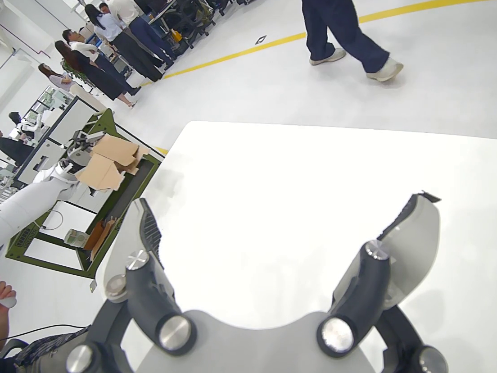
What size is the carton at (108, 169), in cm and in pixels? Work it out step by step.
Real size: about 15.5 cm
Edges: (96, 189), (127, 141)
Size in the image = sqrt((127 - 96)^2 + (189 - 141)^2) = 57 px
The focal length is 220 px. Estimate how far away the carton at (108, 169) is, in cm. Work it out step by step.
Distance = focal length * real size / size in the image = 220 * 15.5 / 57 = 59.8 cm
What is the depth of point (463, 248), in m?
0.219
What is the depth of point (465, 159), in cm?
25.5
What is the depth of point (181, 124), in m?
2.334
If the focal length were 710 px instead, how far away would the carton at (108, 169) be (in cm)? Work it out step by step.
Distance = focal length * real size / size in the image = 710 * 15.5 / 57 = 193.1 cm
